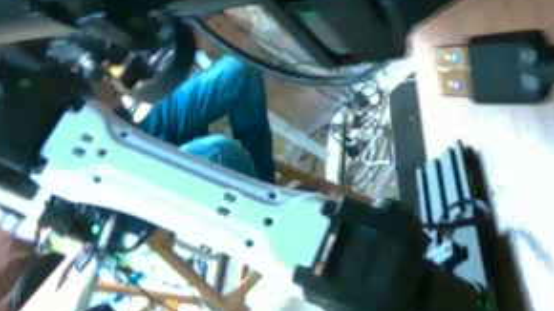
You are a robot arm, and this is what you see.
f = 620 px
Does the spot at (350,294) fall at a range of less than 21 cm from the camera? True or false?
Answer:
false
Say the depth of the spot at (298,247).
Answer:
39.9 cm from the camera.
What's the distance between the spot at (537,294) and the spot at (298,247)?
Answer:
Straight line: 19.6 cm.
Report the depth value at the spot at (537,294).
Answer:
That's 45.3 cm.
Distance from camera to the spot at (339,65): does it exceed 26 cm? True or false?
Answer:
false
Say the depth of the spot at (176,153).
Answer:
Close to 44.1 cm.
